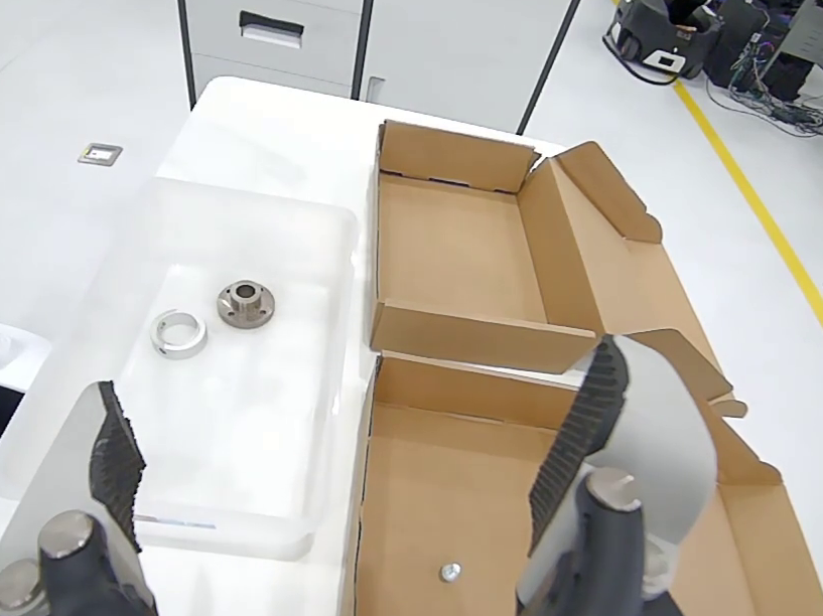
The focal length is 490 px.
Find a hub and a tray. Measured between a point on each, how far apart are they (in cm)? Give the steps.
Hub: pixel (240, 303), depth ~ 46.1 cm
Tray: pixel (271, 246), depth ~ 50.1 cm
Offset across the image ~ 6.8 cm
Depth offset = 50.1 - 46.1 = 4.0 cm
Straight-line distance = sqrt(offset across the image**2 + depth offset**2) = sqrt(6.8**2 + 4.0**2) = 7.9 cm
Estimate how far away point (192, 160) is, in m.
0.612
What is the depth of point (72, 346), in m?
0.404
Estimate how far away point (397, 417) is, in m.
0.438
